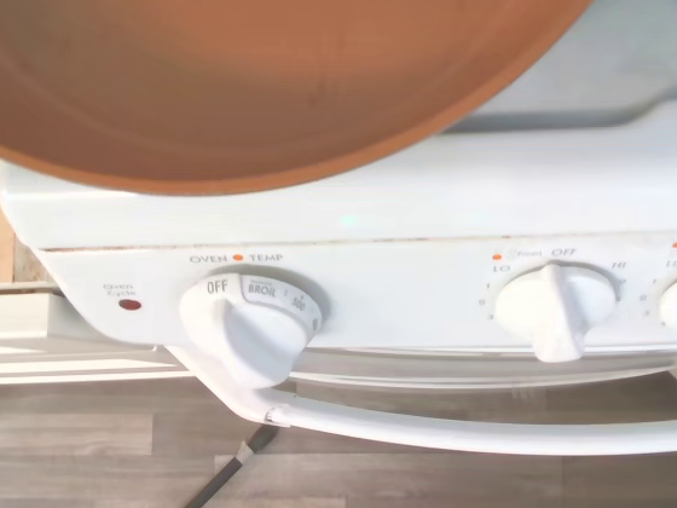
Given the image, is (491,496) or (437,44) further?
(491,496)

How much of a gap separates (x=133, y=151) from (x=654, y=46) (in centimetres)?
19.6

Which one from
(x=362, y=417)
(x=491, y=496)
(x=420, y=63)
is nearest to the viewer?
(x=420, y=63)

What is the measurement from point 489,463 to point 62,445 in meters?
0.688

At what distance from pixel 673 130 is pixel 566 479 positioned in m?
0.986

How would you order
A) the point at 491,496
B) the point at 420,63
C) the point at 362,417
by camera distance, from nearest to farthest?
the point at 420,63 → the point at 362,417 → the point at 491,496

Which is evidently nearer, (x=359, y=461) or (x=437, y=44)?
(x=437, y=44)

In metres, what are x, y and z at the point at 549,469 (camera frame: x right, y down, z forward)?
(0.333, 0.341, 1.132)

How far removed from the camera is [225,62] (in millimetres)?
267

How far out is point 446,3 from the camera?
0.874 ft

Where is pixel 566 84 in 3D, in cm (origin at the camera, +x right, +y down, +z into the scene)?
(8.7, -6.5, 27.6)

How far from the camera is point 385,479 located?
1.147 metres

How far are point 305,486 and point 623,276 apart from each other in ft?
3.095

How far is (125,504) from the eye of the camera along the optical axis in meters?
1.172

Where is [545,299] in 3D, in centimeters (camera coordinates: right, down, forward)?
(8.3, 1.8, 28.8)

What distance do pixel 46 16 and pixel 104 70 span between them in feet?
0.090

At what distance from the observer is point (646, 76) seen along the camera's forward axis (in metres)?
0.274

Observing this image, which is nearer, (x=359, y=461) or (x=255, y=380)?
(x=255, y=380)

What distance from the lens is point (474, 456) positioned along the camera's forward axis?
1.143 m

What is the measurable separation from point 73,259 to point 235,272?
0.065 meters

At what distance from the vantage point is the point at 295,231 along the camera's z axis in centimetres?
28.2

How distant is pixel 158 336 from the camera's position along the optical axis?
347 mm

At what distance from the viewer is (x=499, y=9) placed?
25.9cm
